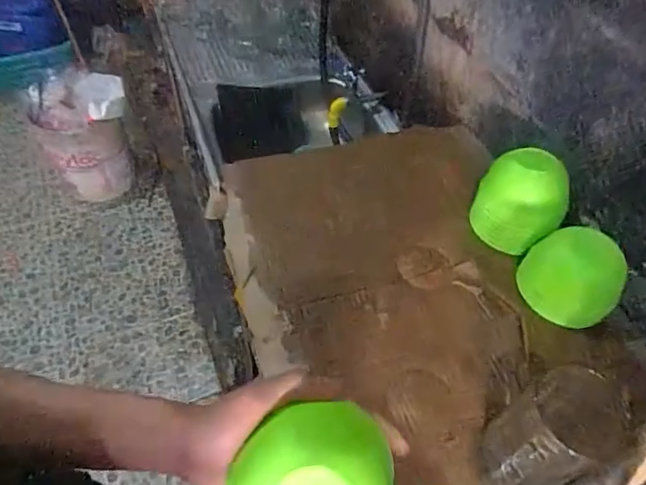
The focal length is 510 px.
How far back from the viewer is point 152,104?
2.007m

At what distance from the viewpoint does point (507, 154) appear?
0.651m

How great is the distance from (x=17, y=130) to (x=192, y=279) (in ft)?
3.453

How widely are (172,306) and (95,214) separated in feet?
1.657

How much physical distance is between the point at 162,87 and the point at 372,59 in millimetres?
1367

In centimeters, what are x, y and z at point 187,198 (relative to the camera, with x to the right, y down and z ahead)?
(-50.5, -16.5, 189.1)

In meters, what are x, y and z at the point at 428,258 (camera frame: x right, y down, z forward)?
(0.136, 0.020, 0.649)

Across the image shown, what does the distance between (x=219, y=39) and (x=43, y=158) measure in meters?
1.071

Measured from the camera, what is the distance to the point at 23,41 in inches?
90.90

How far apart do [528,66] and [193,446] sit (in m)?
0.605

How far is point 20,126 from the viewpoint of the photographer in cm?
206.5

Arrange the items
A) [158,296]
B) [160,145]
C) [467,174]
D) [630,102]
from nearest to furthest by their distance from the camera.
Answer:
1. [630,102]
2. [467,174]
3. [158,296]
4. [160,145]

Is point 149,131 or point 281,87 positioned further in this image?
point 149,131

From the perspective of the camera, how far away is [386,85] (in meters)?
1.029

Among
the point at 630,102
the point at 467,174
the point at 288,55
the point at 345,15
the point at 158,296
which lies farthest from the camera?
the point at 158,296

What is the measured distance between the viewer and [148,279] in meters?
1.725

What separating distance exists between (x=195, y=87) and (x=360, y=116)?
37.0 centimetres

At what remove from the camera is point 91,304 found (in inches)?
65.39

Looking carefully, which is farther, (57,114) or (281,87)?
(57,114)

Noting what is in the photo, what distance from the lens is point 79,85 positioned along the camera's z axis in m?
1.649

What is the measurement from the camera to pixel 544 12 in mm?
613

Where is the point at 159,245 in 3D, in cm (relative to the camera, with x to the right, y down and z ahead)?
(-57.8, 1.2, 179.7)

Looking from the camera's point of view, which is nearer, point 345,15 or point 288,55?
point 345,15
